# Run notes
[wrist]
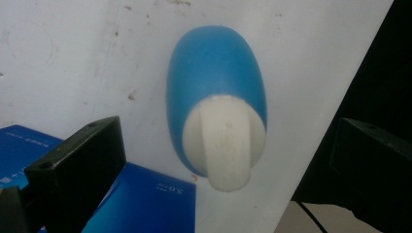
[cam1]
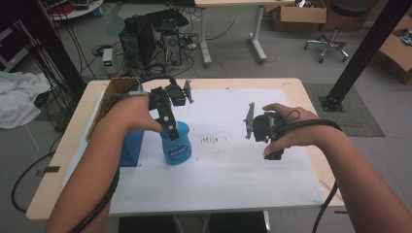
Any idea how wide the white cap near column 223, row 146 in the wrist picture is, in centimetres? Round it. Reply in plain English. Best guess: 3 cm.
